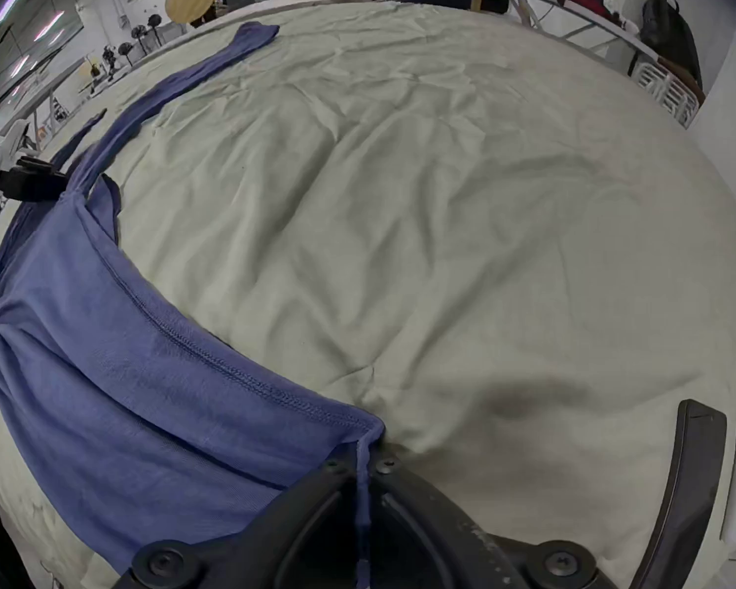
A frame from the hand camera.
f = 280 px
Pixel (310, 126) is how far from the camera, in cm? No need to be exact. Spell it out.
Eighteen centimetres
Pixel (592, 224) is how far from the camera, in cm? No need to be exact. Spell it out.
Thirteen centimetres
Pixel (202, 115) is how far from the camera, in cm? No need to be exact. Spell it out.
Twenty-one centimetres
